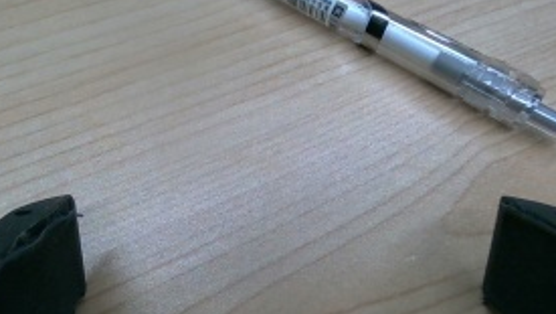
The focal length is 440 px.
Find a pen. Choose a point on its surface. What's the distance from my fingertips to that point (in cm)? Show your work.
Where the fingertips would meet: at (278, 217), depth ≈ 11.4 cm
Pen: at (492, 86), depth ≈ 11.3 cm
Ahead = object depth - fingertip depth = 11.3 - 11.4 = -0.1 cm
Right of the fingertips ≈ 5.6 cm
Down from the fingertips ≈ -3.4 cm
Straight-line distance = √(ahead² + right² + down²) = √((-0.1)² + 5.6² + (-3.4)²) = 6.6 cm
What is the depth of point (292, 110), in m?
0.121
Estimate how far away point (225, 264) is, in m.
0.101
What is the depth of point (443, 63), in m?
0.117
